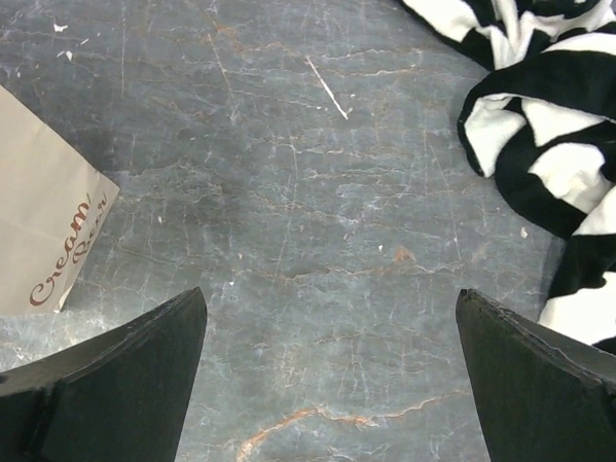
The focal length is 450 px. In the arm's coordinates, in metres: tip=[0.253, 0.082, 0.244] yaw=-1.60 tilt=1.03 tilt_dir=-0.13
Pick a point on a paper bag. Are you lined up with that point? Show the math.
Paper bag: pixel (8, 200)
Where the gripper would land if it went straight down: (287, 303)
Gap right in the image ≈ -0.156 m
Gap up in the image ≈ 0.052 m
Image right, in the arm's axes = (cos(yaw), sin(yaw)) = (cos(-1.60), sin(-1.60)) = (-0.029, -1.000)
Image up, in the arm's axes = (-sin(yaw), cos(yaw)) = (1.000, -0.029)
Move = gap right × image right + gap up × image up = -0.156 × (-0.029, -1.000) + 0.052 × (1.000, -0.029) = (0.057, 0.154) m
New position = tip + move = (0.253, 0.082) + (0.057, 0.154) = (0.310, 0.236) m
Distance to move = √(0.057² + 0.154²) = 0.164 m
Lined up (within 0.02 m)? 0.164 ≥ 0.02, so no
